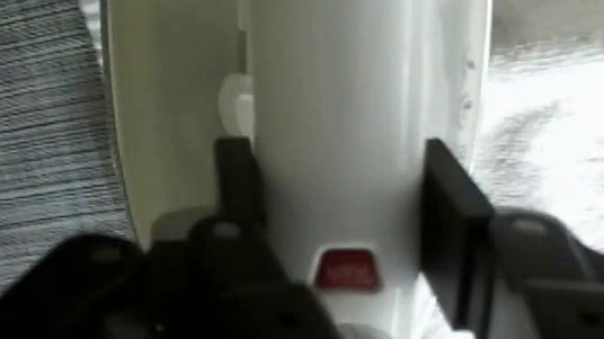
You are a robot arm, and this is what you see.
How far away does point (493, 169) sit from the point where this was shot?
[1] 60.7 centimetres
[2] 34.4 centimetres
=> 2
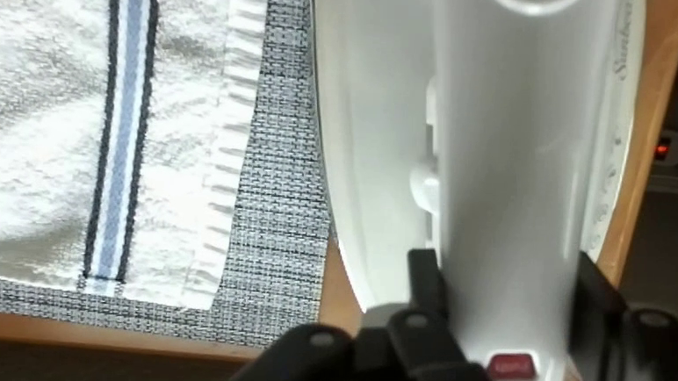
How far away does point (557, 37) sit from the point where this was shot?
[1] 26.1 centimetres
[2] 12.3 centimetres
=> 2
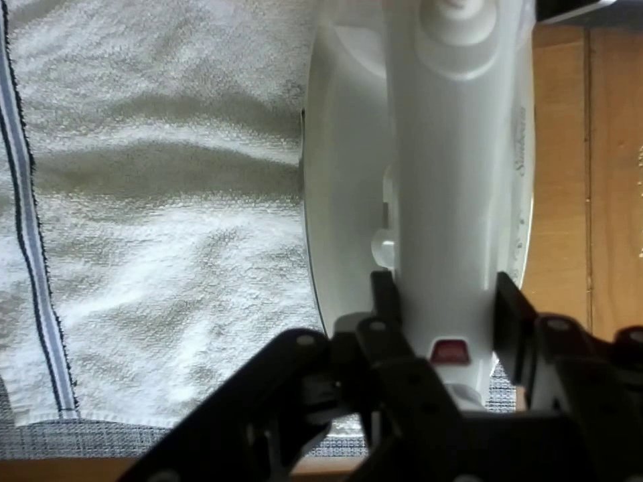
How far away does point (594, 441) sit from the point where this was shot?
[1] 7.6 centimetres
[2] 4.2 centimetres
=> 1
